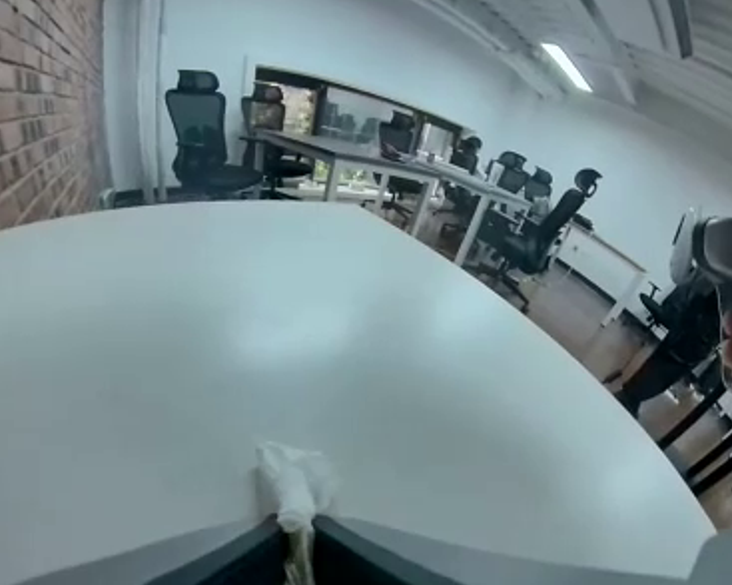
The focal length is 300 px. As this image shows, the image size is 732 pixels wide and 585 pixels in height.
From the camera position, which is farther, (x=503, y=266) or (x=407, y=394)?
(x=503, y=266)

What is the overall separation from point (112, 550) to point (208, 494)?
45 mm

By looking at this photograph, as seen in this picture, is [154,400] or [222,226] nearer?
[154,400]

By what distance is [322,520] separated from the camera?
0.08 m

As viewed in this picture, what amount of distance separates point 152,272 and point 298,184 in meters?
3.53

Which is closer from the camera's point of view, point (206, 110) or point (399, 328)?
point (399, 328)

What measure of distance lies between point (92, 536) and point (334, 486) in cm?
10.5

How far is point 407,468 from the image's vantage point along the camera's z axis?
0.435 feet

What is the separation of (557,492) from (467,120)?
521.1 cm

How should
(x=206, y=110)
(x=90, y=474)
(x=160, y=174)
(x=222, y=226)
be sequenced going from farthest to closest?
(x=160, y=174), (x=206, y=110), (x=222, y=226), (x=90, y=474)

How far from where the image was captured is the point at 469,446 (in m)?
0.16

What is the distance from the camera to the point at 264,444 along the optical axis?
0.389ft

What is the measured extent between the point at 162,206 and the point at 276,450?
0.39 m

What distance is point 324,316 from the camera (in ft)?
0.73

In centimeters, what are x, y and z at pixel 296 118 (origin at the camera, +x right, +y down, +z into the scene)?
(-73.2, -209.9, 340.3)

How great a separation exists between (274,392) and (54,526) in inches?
4.82

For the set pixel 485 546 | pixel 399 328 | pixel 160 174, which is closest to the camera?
pixel 485 546

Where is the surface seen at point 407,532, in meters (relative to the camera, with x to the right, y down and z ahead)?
(0.023, 0.100, 0.104)

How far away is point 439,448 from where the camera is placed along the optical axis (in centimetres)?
15.0

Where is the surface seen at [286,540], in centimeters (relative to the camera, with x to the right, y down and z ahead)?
(-2.4, 8.3, 7.6)

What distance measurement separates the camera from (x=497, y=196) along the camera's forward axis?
2390mm

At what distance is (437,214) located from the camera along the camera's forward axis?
4.26 metres

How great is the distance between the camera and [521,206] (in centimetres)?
275.2
